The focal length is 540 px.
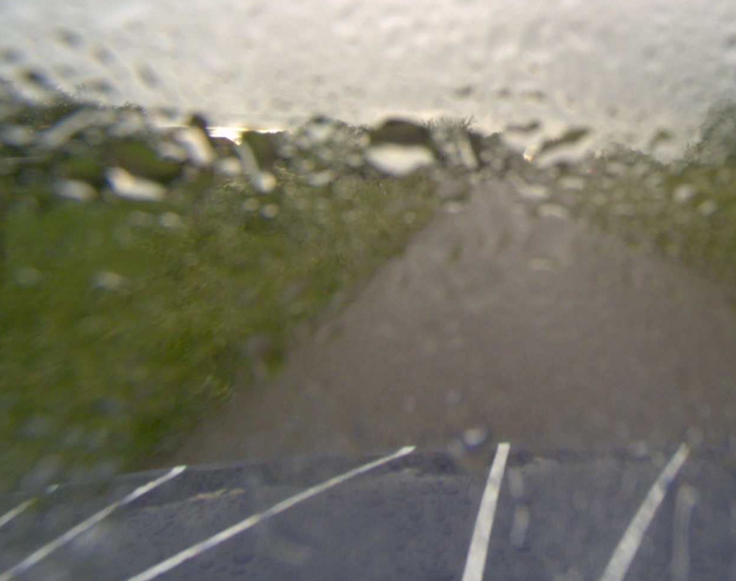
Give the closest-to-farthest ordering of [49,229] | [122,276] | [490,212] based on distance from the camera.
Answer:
1. [122,276]
2. [49,229]
3. [490,212]

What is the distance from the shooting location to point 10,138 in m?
51.6

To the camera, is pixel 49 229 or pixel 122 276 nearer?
pixel 122 276

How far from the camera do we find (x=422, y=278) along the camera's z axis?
9162 millimetres

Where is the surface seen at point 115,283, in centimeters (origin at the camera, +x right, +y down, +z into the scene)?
(-261, -16, 698)

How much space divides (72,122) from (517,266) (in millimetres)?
51660

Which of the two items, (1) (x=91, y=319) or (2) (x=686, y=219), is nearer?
(1) (x=91, y=319)

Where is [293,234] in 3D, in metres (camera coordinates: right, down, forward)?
(-1.24, -1.08, 10.81)

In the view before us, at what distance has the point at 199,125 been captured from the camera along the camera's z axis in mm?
74874

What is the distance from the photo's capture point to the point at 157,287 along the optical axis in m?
7.20

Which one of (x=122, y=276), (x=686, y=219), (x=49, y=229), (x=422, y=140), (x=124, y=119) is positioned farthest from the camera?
(x=422, y=140)

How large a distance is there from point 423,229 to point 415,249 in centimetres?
329

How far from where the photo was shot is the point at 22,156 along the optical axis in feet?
169

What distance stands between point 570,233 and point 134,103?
5151 cm

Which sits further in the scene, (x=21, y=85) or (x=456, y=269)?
(x=21, y=85)

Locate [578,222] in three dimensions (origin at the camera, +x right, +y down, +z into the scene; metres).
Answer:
(6.68, -1.97, 16.07)

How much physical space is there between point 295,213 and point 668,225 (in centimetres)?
757

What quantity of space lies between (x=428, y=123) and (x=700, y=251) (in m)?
53.1

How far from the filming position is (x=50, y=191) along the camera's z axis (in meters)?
44.8

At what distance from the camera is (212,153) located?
2803 inches

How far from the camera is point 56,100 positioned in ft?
173

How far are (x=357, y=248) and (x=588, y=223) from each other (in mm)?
8868

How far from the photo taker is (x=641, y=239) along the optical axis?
460 inches
